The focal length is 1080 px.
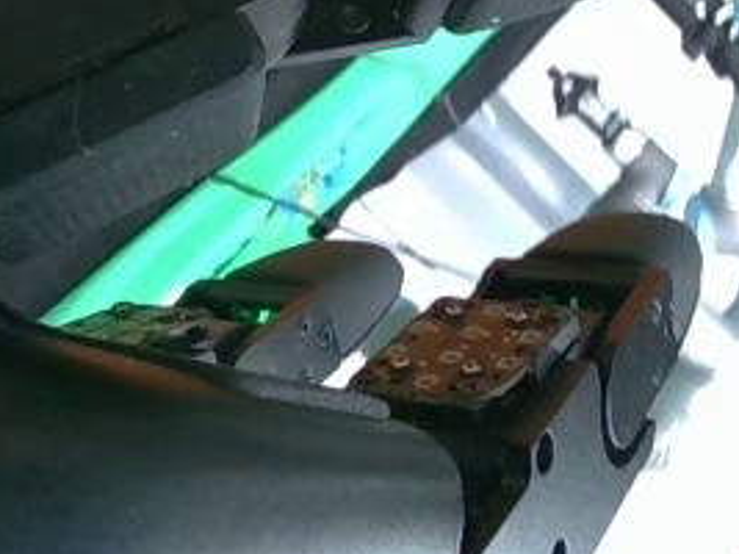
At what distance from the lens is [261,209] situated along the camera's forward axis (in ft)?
2.979

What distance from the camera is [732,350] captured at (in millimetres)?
1775

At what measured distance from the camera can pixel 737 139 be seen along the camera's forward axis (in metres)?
1.729

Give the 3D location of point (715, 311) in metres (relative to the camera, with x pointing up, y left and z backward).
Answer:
(-0.060, -0.600, -1.829)

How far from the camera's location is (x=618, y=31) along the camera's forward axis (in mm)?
2042

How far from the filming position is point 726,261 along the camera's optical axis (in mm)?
1802

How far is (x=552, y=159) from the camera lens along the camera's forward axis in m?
1.649

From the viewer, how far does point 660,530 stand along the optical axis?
2.006 metres

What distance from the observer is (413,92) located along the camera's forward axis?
1043mm

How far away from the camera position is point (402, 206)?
198.2 cm
